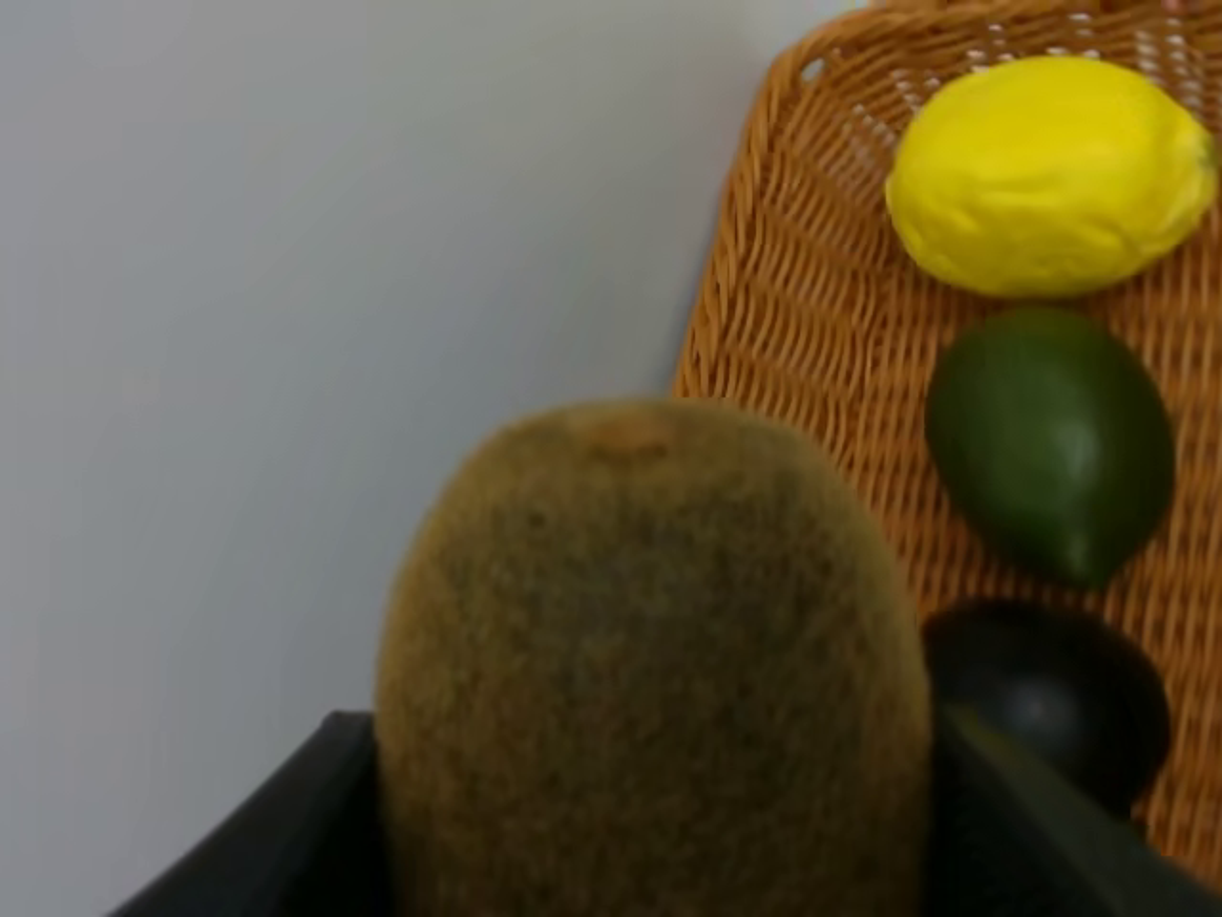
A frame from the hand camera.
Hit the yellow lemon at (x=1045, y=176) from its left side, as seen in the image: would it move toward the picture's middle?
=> No.
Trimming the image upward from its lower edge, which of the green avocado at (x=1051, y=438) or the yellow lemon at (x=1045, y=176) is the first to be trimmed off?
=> The green avocado.
